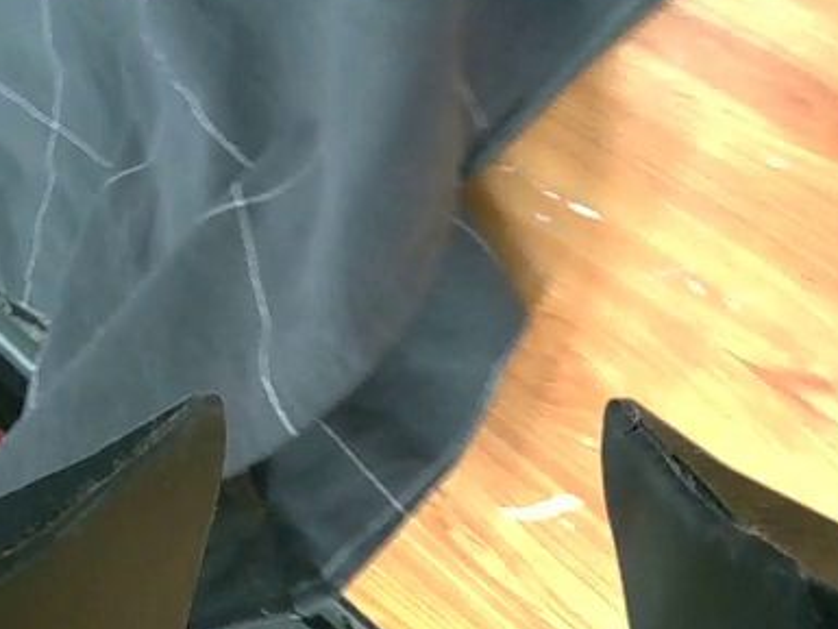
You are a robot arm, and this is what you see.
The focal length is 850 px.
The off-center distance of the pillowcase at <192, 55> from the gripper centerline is 7.7 cm to the left.
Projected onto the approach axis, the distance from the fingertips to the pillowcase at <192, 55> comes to 16.1 cm.
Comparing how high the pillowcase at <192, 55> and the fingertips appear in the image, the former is higher.
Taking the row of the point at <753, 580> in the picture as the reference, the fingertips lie above it.
